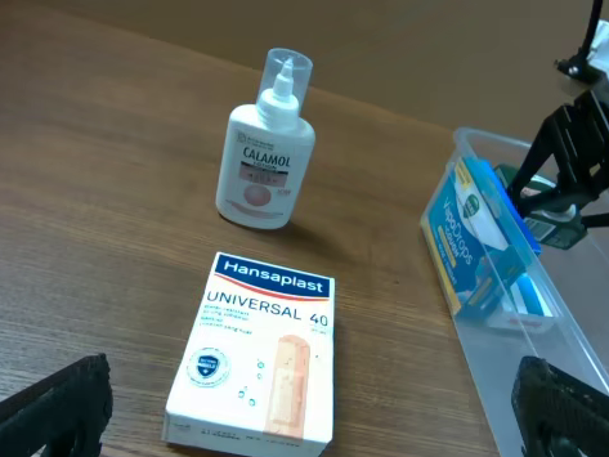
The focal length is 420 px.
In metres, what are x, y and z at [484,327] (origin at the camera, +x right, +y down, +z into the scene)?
(0.145, 0.080, 0.331)

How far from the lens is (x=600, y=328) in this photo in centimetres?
37.1

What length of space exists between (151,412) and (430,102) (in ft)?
1.745

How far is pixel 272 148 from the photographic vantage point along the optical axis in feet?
0.963

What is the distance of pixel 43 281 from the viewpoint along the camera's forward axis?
10.45 inches

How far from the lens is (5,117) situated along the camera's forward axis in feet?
1.219

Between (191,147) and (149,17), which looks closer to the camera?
(191,147)

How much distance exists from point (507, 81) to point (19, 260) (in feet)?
1.940

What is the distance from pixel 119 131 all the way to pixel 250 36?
0.256 metres

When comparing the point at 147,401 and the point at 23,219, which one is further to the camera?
the point at 23,219

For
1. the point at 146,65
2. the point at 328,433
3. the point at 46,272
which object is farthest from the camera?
the point at 146,65

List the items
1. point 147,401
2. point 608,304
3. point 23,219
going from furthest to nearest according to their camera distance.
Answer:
point 608,304 → point 23,219 → point 147,401

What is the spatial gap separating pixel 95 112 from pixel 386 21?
1.206 ft

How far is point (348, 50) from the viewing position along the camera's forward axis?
56.2cm

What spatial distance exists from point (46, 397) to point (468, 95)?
0.618 m

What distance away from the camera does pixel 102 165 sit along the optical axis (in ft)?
1.176

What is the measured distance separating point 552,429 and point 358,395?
197 millimetres

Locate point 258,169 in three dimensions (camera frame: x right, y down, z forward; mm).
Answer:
(-33, -43, 306)

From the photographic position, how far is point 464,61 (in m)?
0.554

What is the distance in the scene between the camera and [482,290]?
31.5 centimetres

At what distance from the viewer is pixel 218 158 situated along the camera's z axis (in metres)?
0.408

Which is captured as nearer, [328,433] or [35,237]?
[328,433]

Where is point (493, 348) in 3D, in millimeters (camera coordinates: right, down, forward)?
(148, 93, 321)
